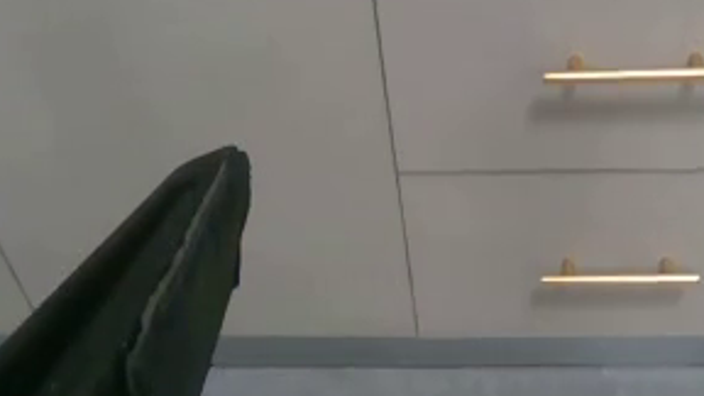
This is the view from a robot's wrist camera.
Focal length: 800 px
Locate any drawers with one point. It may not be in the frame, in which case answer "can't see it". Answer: (x=644, y=42)
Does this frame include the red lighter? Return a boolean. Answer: false
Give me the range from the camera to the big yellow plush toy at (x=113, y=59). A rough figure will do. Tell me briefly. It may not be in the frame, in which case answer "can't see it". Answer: can't see it
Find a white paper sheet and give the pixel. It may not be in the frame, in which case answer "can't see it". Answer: can't see it
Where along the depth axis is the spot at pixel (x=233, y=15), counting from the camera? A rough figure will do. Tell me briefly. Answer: Close to 663 mm.
